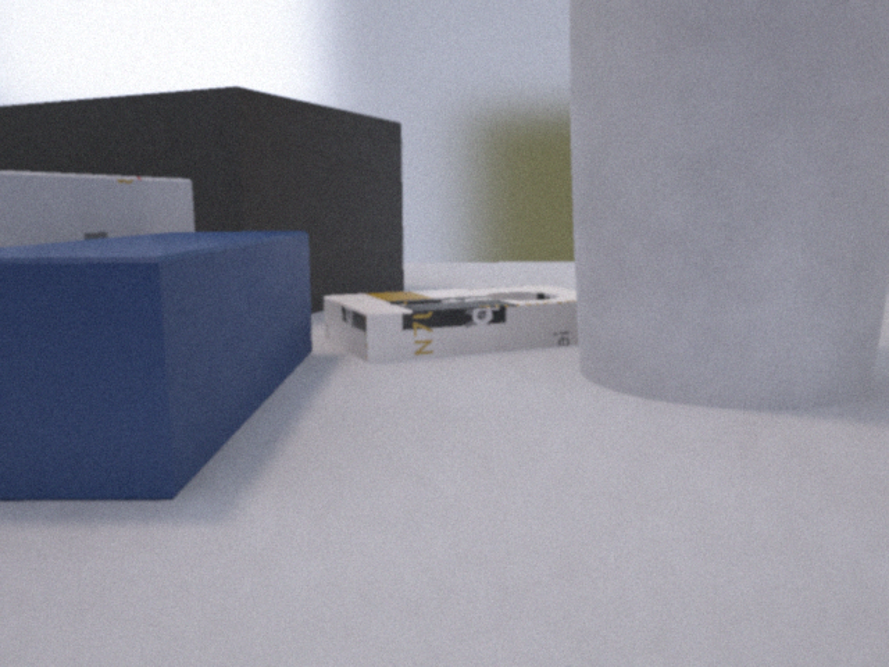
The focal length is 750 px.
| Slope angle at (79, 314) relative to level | 90 deg |
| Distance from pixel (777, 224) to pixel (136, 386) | 0.13 m |
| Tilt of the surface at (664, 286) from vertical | 4 deg |
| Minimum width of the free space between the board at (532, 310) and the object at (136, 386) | 0.01 m |
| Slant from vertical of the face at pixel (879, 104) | 2 deg |
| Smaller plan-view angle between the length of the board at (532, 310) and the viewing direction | 67 deg |
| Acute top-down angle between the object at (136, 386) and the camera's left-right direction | 90 deg |
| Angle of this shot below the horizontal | 10 deg |
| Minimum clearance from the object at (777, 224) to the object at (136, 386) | 0.07 m |
